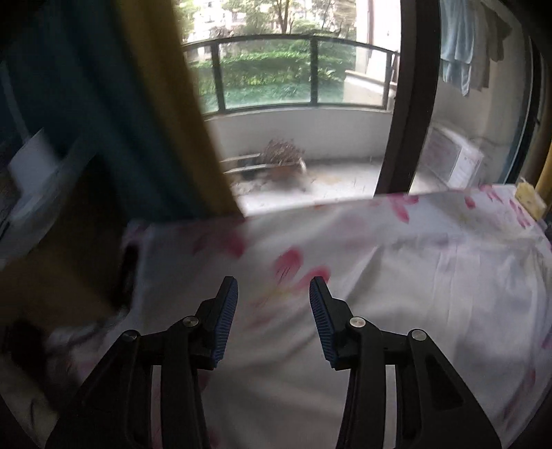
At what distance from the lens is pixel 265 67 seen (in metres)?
1.283

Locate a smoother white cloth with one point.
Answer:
[431,276]

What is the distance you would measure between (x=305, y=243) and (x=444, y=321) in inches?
7.55

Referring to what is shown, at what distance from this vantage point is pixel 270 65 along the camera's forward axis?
127.2cm

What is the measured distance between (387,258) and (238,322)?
7.12 inches

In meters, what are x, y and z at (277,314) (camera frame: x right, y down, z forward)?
(0.005, 0.082, 0.188)

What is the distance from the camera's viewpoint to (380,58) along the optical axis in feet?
4.142

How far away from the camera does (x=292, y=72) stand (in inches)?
52.58

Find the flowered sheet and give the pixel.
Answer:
[293,263]

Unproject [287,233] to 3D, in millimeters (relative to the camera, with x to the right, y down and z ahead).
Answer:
(17, 9, 257)

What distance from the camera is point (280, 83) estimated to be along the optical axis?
54.75 inches

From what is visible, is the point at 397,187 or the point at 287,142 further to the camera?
the point at 287,142

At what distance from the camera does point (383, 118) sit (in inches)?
62.44

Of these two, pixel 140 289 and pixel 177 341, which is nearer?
pixel 177 341

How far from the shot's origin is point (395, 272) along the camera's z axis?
0.211m

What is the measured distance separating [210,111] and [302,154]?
834 mm

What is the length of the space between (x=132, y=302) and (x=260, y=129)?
1.584 m

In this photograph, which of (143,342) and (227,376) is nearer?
(143,342)

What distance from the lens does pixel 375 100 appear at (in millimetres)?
1578
